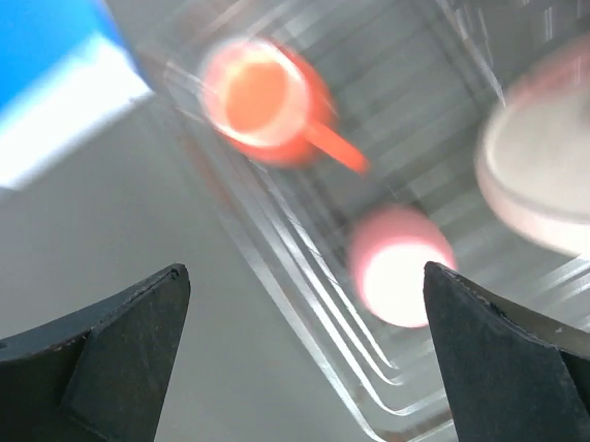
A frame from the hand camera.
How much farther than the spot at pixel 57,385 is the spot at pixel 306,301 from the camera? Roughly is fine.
312 millimeters
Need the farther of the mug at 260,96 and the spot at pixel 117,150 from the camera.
the spot at pixel 117,150
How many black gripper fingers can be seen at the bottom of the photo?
There are two black gripper fingers.
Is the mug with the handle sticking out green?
No, the mug is orange-red.
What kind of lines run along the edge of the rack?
Parallel pale wire lines
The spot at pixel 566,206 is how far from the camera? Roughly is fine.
202 millimeters
